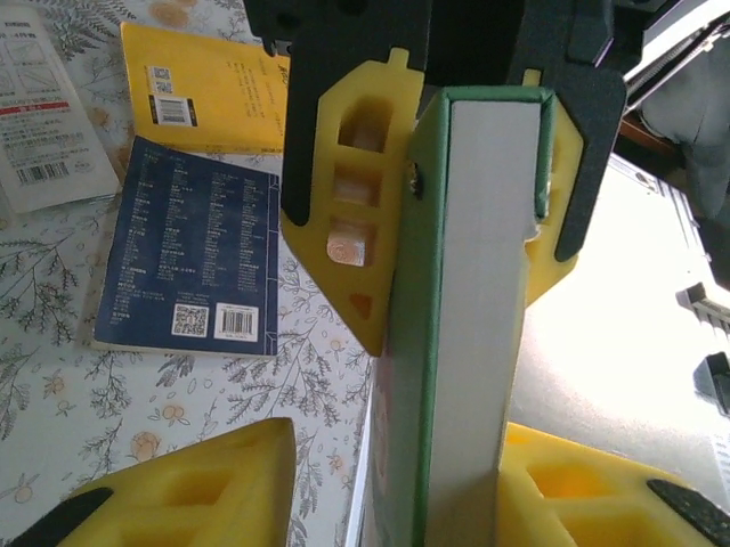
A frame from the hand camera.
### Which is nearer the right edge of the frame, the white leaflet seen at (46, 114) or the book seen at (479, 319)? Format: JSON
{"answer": "the book"}

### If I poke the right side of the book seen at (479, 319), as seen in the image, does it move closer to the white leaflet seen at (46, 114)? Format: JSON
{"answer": "yes"}

